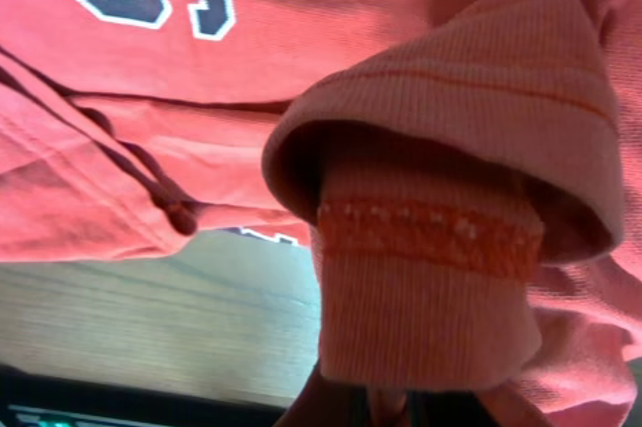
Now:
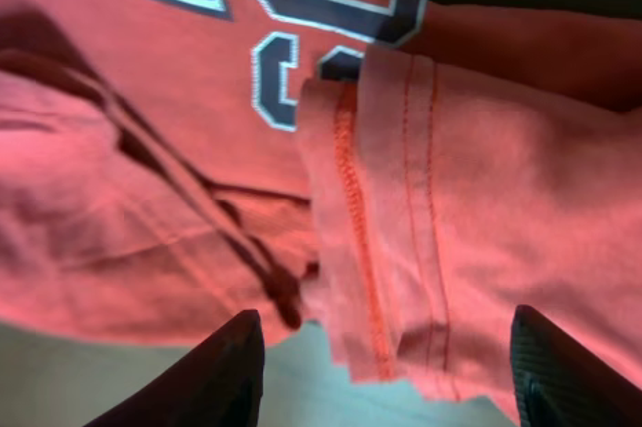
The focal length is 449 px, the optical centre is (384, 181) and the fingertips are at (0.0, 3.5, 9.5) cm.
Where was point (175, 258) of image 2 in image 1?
[56, 172]
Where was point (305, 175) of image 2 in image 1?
[154, 71]
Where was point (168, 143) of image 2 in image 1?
[9, 51]
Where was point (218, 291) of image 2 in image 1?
[108, 201]
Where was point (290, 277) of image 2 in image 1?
[173, 183]
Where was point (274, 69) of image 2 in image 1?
out of view
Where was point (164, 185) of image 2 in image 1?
[20, 96]
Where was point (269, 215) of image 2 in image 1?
[134, 119]
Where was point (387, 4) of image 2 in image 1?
out of view
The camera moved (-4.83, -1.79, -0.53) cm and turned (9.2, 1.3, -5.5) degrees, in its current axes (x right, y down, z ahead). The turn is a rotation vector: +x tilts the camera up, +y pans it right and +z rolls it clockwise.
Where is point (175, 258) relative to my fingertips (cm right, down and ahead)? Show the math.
Match in image 1: (56, 172)
Lens distortion: small
With the camera's turn undone = (56, 172) rotated by (-9.2, -1.3, 5.5) degrees = (38, 212)
Disparity in x = 38 − 175 = -137 px
Pixels from centre = 38 − 384 = -346 px
Depth = (focal length × move right − pixels from centre × move ahead) ÷ disparity = (449 × (-4.83) − (-346) × (-0.53)) ÷ (-137) = (-2168.67 − 183.38) ÷ (-137) = -2352.05 ÷ (-137) = 17.2 cm
Right of the camera = (x − centre x) × depth ÷ focal length = (175 − 384) × 17.2 ÷ 449 = -8.0 cm
Down from the camera = (y − centre y) × depth ÷ focal length = (258 − 181) × 17.2 ÷ 449 = 2.9 cm
Offset = (right, down, depth) − fingertips = (-8.0, 2.9, 17.2) − (0.0, 3.5, 9.5) = (-8.0, -0.6, 7.7) cm
Between the fingers? no
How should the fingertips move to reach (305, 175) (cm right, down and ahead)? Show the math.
Match in image 1: (154, 71)
Lens distortion: small
With the camera's turn undone = (154, 71) rotated by (-9.2, -1.3, 5.5) degrees = (156, 123)
Disparity in x = 156 − 305 = -149 px
Pixels from centre = 156 − 384 = -228 px
Depth = (focal length × move right − pixels from centre × move ahead) ÷ disparity = (449 × (-4.83) − (-228) × (-0.53)) ÷ (-149) = (-2168.67 − 120.84) ÷ (-149) = -2289.51 ÷ (-149) = 15.4 cm
Right of the camera = (x − centre x) × depth ÷ focal length = (305 − 384) × 15.4 ÷ 449 = -2.7 cm
Down from the camera = (y − centre y) × depth ÷ focal length = (175 − 181) × 15.4 ÷ 449 = -0.2 cm
Offset = (right, down, depth) − fingertips = (-2.7, -0.2, 15.4) − (0.0, 3.5, 9.5) = (-2.7, -3.7, 5.9) cm
Between the fingers? no
